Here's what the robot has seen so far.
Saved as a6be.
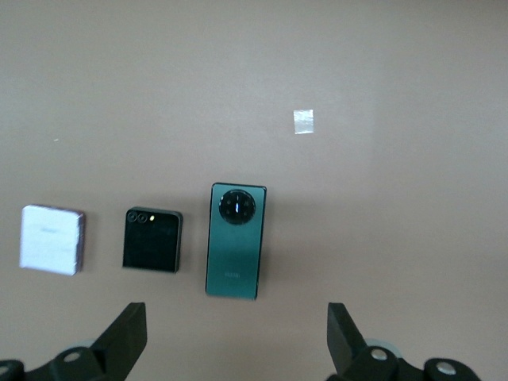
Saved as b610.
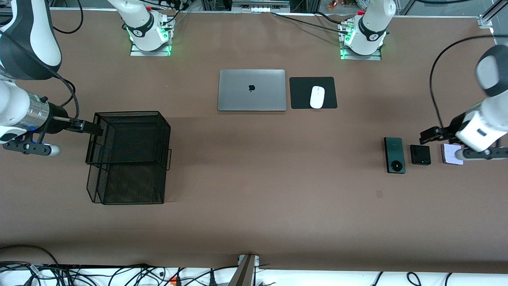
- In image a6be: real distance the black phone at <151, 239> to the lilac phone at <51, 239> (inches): 5
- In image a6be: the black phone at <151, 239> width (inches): 3
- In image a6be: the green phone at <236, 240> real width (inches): 3
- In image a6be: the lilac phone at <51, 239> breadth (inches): 3
